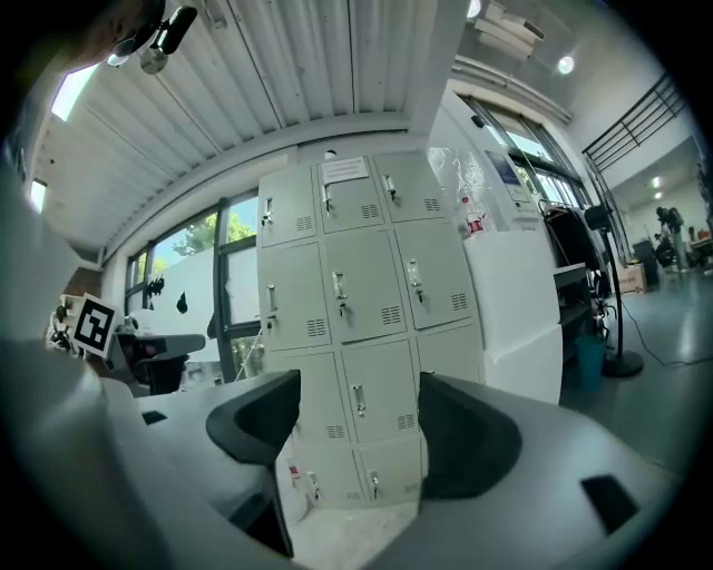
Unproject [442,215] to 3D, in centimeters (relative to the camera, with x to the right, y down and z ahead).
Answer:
(38.8, -33.9, 68.6)

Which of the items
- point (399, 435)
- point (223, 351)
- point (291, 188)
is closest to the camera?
point (399, 435)

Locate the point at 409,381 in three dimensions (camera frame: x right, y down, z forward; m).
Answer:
(0.201, 0.356, 0.593)

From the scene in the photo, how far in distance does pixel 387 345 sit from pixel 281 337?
1.371ft

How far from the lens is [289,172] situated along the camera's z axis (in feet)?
2.453

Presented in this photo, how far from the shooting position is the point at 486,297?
1.966 feet

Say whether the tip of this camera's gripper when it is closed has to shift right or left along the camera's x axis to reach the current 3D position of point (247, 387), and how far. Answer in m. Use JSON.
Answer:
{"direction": "left", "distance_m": 0.040}

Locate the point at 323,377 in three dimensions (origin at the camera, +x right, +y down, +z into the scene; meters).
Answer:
(-0.131, 0.342, 0.603)

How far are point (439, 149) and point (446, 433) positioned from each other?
1318mm

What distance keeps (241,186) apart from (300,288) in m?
1.789

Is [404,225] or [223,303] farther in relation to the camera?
[223,303]

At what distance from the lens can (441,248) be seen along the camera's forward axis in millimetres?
663

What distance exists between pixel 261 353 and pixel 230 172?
73.96 inches

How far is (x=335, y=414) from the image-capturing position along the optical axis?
1.905 ft

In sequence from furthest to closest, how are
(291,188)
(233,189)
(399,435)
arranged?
(233,189) > (291,188) > (399,435)

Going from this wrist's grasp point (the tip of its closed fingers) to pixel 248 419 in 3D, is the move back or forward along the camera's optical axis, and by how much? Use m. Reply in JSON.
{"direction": "back", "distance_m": 0.061}

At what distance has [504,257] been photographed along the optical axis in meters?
0.595

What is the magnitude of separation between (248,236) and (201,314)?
995mm

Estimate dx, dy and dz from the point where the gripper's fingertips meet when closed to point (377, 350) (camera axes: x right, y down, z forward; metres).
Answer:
(0.080, 0.175, 0.507)

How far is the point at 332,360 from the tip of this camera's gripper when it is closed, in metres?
0.557

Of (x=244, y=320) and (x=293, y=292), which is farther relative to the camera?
(x=244, y=320)

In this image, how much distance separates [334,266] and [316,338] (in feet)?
0.957

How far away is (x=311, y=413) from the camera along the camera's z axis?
58.3 cm

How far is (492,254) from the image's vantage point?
598mm

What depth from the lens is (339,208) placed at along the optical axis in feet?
2.306

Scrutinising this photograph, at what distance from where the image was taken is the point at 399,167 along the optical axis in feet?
2.394
